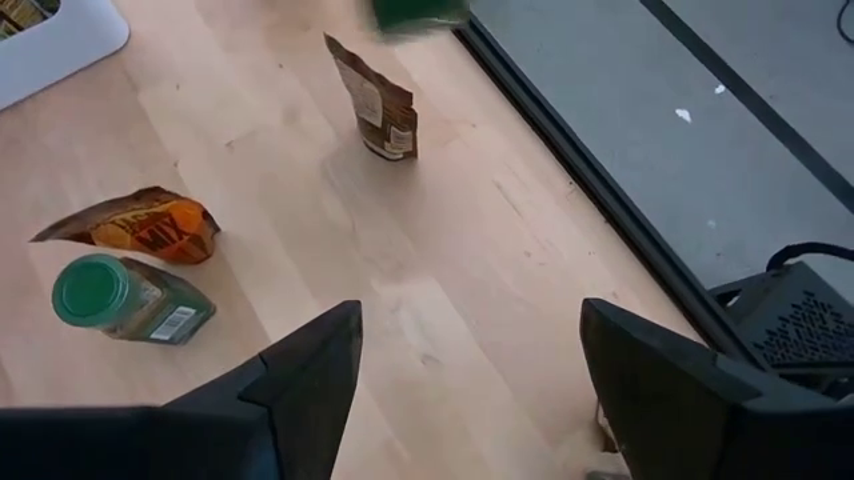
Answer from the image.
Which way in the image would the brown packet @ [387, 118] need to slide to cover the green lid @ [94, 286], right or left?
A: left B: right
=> A
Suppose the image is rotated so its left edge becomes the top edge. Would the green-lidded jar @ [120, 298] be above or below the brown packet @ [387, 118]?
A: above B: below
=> A
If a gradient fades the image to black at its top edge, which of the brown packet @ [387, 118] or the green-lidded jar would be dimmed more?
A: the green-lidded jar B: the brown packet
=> B
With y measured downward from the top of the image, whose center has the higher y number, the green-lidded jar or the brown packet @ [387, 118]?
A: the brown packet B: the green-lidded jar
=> B
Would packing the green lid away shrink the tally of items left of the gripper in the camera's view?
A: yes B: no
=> A
